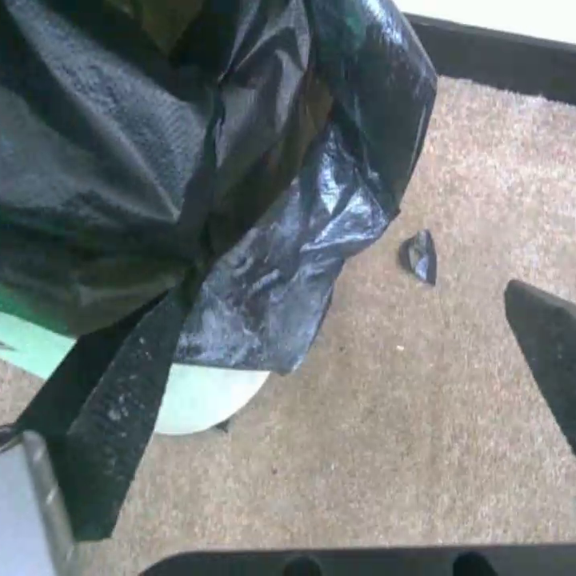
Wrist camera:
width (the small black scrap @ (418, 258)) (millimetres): 39
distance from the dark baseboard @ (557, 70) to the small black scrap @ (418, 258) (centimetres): 26
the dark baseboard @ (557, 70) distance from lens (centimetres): 48
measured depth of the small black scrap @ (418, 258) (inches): 16
